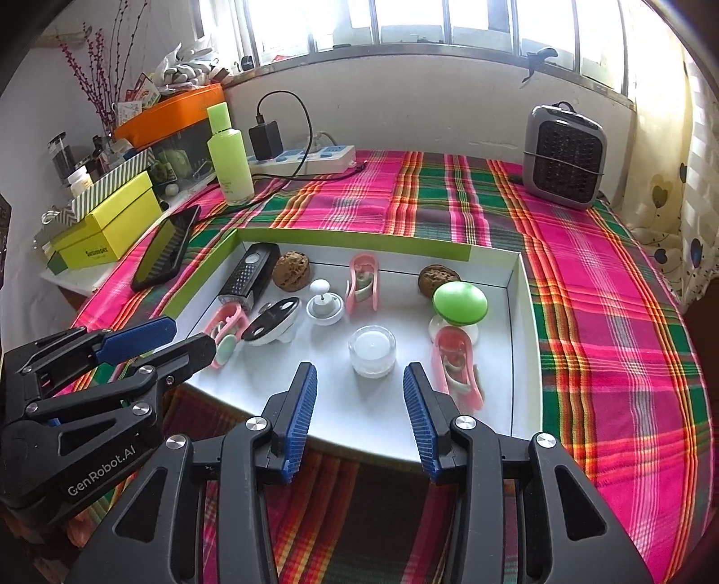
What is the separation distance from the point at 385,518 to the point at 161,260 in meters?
0.336

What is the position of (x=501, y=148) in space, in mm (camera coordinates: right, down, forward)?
(295, -314, 445)

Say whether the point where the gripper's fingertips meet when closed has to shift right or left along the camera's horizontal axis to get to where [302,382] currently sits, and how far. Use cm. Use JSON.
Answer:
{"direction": "left", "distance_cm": 2.1}

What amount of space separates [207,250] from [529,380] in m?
0.324

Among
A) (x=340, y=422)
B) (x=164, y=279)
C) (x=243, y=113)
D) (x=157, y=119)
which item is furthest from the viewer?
(x=243, y=113)

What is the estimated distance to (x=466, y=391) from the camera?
132mm

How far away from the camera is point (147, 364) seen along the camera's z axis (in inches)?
3.78

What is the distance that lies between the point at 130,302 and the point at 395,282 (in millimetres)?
290

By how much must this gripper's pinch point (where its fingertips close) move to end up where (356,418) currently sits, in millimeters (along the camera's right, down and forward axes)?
(-2, 27, 13)

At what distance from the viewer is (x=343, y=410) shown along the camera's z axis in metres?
0.146

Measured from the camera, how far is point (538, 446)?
6.1 centimetres

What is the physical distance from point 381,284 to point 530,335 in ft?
0.373

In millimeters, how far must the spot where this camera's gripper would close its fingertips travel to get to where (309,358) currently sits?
53

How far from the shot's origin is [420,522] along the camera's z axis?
10.0cm

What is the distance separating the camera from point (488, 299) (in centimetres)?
18.6

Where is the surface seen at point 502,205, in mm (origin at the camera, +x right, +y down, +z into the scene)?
(176, -117, 288)

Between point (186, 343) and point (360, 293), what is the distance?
0.379ft

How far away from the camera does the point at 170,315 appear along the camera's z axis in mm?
173

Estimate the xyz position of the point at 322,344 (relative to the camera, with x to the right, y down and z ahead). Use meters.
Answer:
(-0.022, 0.028, 0.178)

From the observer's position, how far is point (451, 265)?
0.632 feet

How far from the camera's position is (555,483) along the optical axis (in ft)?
0.151

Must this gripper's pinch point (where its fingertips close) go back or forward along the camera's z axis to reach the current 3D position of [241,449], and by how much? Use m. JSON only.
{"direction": "back", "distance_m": 0.065}

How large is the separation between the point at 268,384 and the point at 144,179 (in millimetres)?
459

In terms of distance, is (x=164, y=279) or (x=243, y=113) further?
(x=243, y=113)

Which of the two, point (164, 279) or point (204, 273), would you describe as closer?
point (204, 273)

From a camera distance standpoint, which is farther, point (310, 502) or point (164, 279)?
point (164, 279)

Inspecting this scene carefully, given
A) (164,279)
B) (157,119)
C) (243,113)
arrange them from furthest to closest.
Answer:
(243,113) → (157,119) → (164,279)
